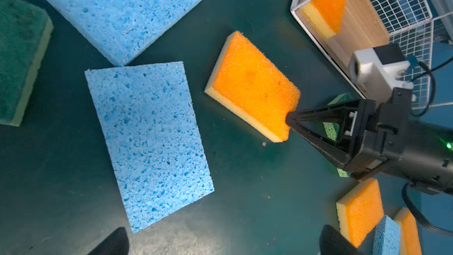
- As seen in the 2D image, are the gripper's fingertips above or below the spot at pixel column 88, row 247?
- In the 2D image, the gripper's fingertips are above the spot at pixel column 88, row 247.
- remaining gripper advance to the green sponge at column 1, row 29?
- About 6.4 centimeters.
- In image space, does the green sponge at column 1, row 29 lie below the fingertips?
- No.
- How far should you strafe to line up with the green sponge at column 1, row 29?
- That's 13.4 centimeters left.
